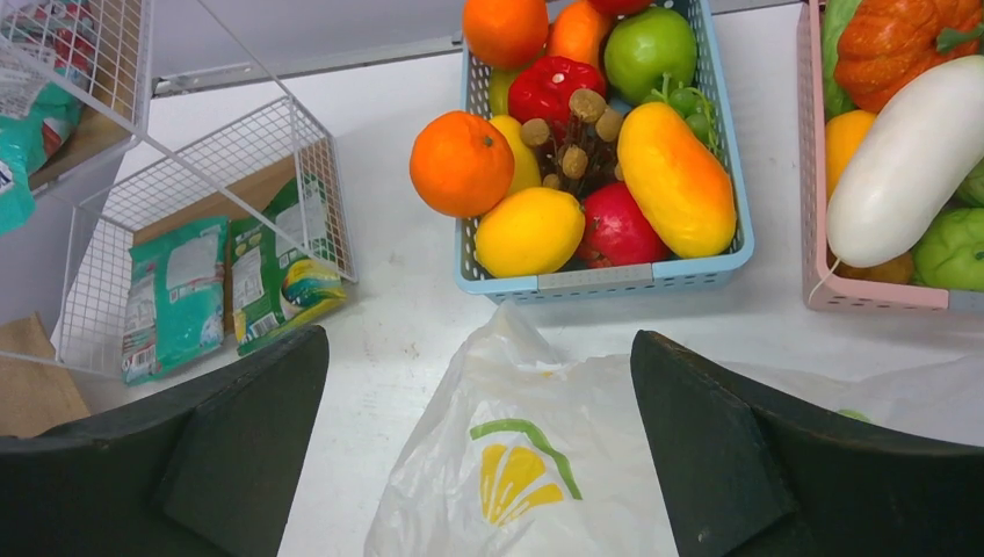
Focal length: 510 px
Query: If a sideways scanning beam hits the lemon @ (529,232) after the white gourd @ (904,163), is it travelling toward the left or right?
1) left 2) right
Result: 1)
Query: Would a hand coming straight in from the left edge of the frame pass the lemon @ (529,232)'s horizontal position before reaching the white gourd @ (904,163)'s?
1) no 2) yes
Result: 2)
